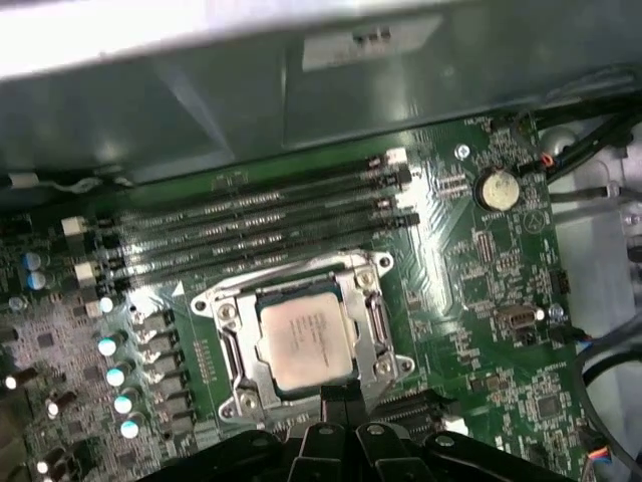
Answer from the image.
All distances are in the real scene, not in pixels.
How far is it from pixel (274, 413) over to pixel (474, 347)? Answer: roughly 11.1 cm
How far is it from pixel (568, 466) over to pixel (557, 226)? Answer: roughly 13.5 cm
How far is it from pixel (209, 117) over to pixel (178, 99)? Answer: roughly 1.9 cm
What's the depth to pixel (557, 226)? Answer: roughly 22.9 cm
What's farther from the viewpoint: pixel (209, 117) or pixel (274, 413)? Answer: pixel (274, 413)
Tell me if pixel (242, 160) is beyond 10 cm from the camera. (Y/N) Answer: Y
Estimate depth: pixel (568, 466). Answer: roughly 22.1 cm
